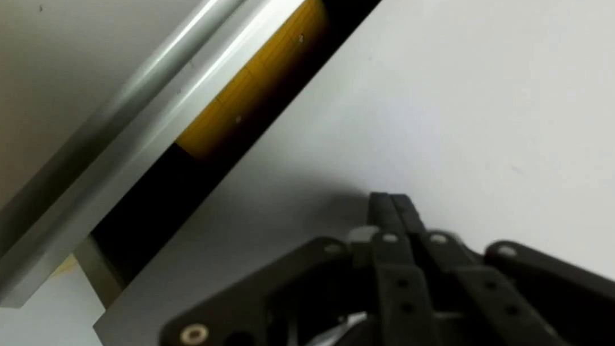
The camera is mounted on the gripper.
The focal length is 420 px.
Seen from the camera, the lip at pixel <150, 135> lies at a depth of 19.2 cm.
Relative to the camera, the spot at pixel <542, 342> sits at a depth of 7.6 cm.
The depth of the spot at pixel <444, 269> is 10.8 cm.
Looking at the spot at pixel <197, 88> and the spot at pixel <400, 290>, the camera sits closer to the spot at pixel <400, 290>.
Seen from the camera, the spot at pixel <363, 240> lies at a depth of 13.4 cm.
